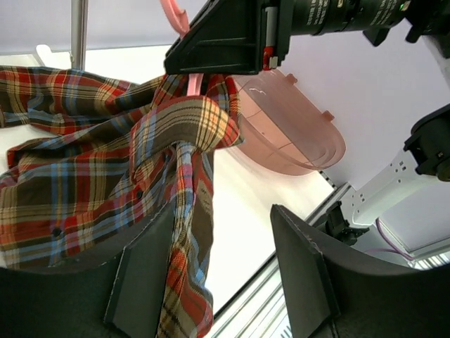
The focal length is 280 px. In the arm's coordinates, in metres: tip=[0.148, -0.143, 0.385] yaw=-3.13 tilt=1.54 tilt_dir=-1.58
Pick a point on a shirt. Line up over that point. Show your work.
Shirt: at (116, 160)
Going straight down, the gripper lands at: (116, 320)
Gap right in the image ~ -0.068 m
Gap up in the image ~ 0.221 m
Image right, in the arm's axes = (cos(yaw), sin(yaw)) = (cos(-3.13), sin(-3.13)) = (-1.000, -0.012)
Image up, in the arm's axes = (-sin(yaw), cos(yaw)) = (0.012, -1.000)
Move = gap right * image right + gap up * image up = -0.068 * (-1.000, -0.012) + 0.221 * (0.012, -1.000) = (0.071, -0.220) m
Goal = tip + move = (0.148, -0.143) + (0.071, -0.220) = (0.219, -0.363) m
Length of the move = sqrt(0.071**2 + (-0.220)**2) = 0.231 m
Lined up before moving (within 0.02 m)? 0.231 >= 0.02, so no
